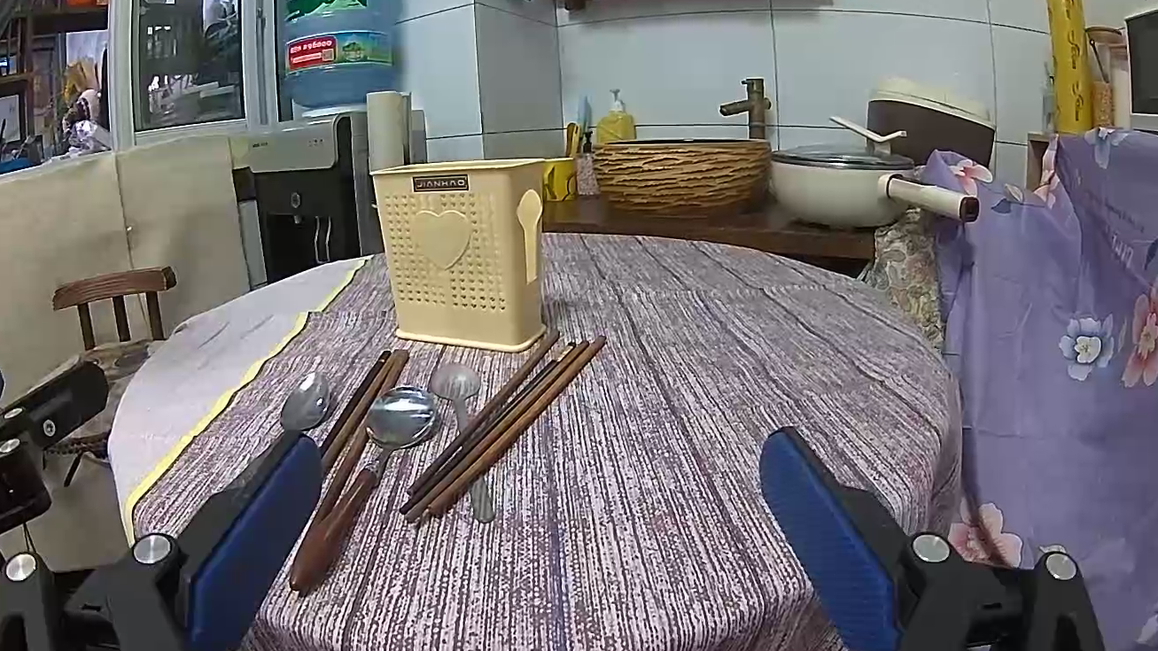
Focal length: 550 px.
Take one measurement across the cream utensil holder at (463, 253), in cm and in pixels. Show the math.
Actual size: about 13.9 cm
Edge pixels: (384, 255), (541, 255)
Apparent size = 541 - 384 = 157 px
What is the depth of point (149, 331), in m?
0.84
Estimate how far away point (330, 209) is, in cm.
103.9
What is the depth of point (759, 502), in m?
0.24
